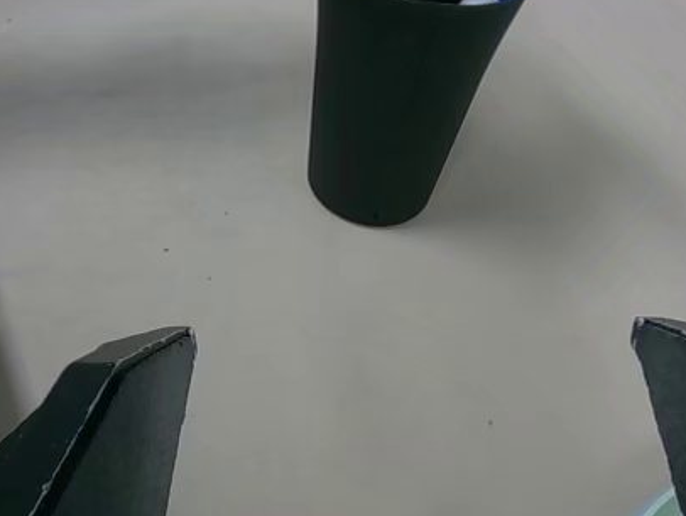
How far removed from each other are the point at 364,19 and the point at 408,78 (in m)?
0.025

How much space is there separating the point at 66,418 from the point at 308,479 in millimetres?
153

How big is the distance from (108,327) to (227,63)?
0.568ft

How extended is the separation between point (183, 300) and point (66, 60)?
0.162 m

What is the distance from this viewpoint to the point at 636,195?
334 mm

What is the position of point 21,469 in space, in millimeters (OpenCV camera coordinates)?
(-31, 20, 63)

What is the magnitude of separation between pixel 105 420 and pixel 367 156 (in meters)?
0.203

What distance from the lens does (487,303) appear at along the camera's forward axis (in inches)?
10.73

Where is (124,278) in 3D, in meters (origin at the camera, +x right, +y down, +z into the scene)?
(-0.083, 0.008, 0.251)

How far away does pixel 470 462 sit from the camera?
22.4 cm

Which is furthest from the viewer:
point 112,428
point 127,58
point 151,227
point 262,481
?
point 127,58

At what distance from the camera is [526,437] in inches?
9.22

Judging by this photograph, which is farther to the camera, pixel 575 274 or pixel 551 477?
pixel 575 274

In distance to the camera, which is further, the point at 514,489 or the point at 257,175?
the point at 257,175

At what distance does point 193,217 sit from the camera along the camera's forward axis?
277mm

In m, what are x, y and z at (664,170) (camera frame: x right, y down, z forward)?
(0.170, -0.047, 0.353)

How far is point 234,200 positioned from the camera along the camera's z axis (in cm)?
28.7

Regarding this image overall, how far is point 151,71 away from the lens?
0.335 m

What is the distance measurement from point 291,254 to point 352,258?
0.025m

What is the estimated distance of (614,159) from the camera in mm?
350

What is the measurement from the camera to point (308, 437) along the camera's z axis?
22.0 centimetres

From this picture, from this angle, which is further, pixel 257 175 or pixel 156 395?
pixel 257 175

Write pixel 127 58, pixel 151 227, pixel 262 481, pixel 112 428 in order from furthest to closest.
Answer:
1. pixel 127 58
2. pixel 151 227
3. pixel 262 481
4. pixel 112 428
